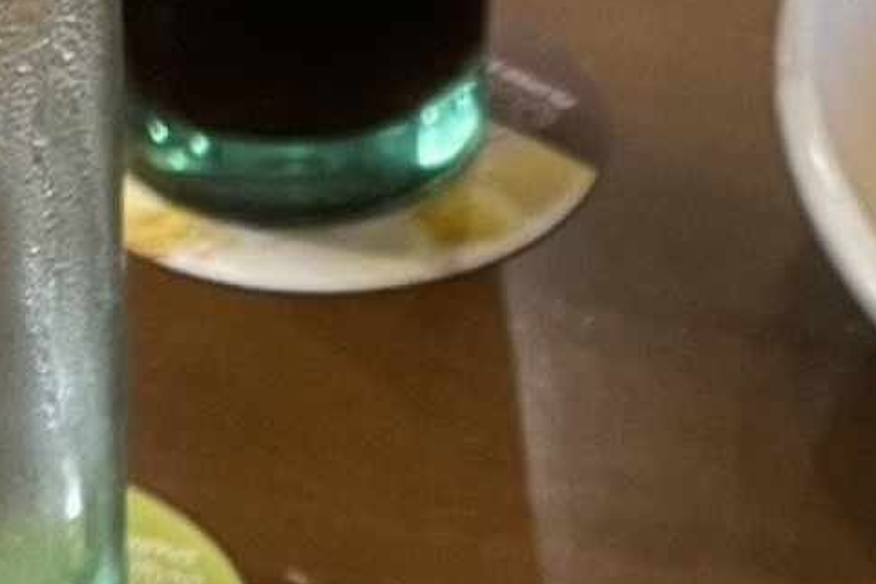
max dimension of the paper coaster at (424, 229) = 9 centimeters.
